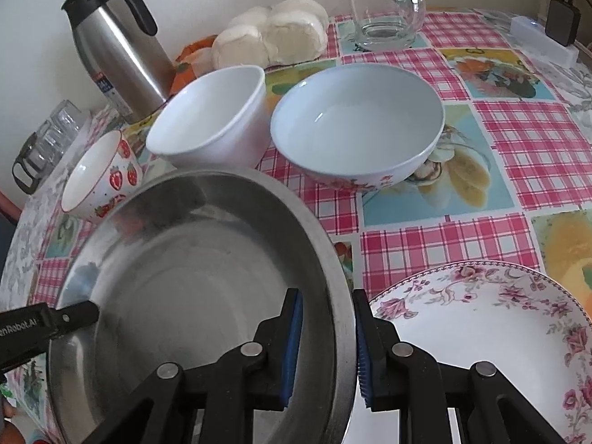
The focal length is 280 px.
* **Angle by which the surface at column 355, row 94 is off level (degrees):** 44
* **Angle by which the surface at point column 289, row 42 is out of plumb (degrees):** 4
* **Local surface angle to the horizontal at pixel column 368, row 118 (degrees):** 8
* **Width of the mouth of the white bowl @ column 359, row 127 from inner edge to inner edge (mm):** 107
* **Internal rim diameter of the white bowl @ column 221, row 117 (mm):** 107
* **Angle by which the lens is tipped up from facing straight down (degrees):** 34
